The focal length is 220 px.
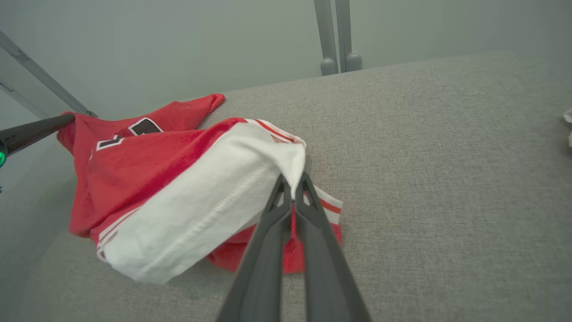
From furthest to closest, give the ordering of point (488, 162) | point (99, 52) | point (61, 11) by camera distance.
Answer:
1. point (99, 52)
2. point (61, 11)
3. point (488, 162)

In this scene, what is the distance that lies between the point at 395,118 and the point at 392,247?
0.135m

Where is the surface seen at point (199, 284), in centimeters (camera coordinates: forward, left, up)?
(17.3, 6.9, -10.0)

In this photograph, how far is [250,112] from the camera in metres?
0.307

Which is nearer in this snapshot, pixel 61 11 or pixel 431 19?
pixel 431 19

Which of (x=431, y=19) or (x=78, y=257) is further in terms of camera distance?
(x=431, y=19)

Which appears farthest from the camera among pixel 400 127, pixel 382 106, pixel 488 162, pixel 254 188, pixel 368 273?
pixel 382 106

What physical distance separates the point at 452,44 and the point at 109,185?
0.726 m

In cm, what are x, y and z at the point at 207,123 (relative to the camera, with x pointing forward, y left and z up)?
(31.6, 11.3, 5.2)

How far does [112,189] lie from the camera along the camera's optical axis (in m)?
0.165

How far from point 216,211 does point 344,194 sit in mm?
114

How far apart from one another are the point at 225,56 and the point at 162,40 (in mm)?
181

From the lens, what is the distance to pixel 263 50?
60.5 cm

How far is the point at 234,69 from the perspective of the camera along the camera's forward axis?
26.02 inches

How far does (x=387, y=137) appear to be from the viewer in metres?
0.216

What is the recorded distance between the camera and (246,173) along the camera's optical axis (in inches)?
4.22

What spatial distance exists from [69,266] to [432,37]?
30.71 inches

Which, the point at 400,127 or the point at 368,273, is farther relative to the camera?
the point at 400,127

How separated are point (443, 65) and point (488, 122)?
4.79 inches

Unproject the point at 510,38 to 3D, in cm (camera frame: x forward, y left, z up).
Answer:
(49.5, -53.7, 28.9)

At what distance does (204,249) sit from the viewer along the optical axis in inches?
4.71

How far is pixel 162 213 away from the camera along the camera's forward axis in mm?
116

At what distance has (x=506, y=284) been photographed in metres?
0.126
